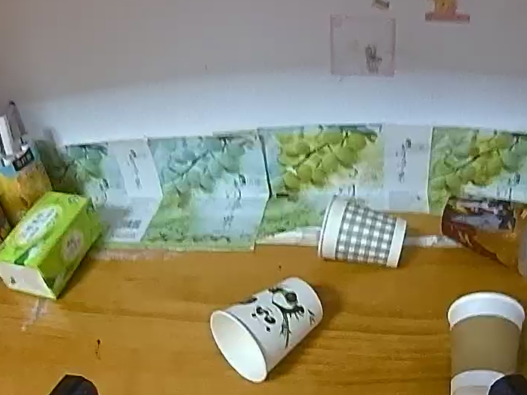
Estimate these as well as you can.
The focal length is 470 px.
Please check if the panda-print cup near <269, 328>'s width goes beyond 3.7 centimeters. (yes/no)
yes
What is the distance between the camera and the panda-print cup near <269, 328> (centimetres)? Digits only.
38.1
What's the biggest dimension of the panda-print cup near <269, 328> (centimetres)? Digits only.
10.2
